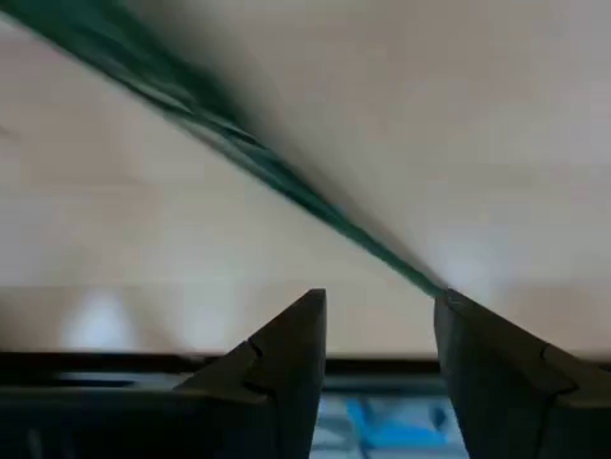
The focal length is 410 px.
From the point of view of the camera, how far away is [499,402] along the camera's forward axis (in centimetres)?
6.6

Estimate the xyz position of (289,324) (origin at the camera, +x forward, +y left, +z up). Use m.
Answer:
(0.081, 0.003, -0.019)

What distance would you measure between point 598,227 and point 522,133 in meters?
0.047

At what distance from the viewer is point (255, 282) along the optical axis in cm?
16.6

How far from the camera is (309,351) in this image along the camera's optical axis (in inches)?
3.14

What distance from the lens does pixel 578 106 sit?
0.368 ft

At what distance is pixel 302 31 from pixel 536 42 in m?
0.062

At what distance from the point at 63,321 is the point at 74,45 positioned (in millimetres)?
128

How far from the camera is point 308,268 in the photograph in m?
0.159

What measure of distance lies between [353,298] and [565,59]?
10.7 centimetres

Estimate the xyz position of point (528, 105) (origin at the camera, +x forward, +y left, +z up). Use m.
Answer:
(0.114, -0.064, 0.035)

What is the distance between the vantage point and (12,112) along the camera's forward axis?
0.136 m

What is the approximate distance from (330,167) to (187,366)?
0.421 ft

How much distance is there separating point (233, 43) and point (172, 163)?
0.045m

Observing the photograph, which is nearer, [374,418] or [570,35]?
[570,35]

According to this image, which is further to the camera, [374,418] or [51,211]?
[374,418]

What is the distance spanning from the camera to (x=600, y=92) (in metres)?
0.109

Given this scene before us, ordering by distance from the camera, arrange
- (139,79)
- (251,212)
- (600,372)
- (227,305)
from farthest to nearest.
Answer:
(227,305) > (251,212) > (139,79) > (600,372)

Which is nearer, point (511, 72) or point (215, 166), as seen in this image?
point (511, 72)

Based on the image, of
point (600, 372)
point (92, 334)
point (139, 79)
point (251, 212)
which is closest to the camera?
point (600, 372)

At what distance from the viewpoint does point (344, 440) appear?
21.4 centimetres

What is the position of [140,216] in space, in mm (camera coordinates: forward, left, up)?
(154, 60, 5)

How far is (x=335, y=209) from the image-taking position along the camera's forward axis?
0.466ft
